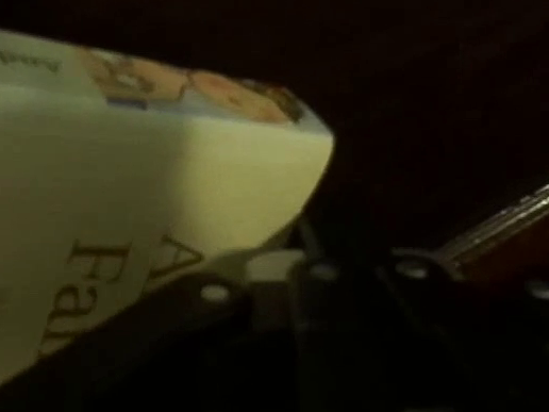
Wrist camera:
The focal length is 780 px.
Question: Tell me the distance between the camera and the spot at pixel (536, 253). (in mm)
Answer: 267 mm

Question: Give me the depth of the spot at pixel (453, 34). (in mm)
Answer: 199 mm

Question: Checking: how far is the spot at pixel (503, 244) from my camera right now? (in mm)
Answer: 257 mm

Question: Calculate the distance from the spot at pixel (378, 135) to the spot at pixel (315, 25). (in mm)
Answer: 42 mm

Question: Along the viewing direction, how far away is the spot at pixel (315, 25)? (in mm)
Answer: 179 mm

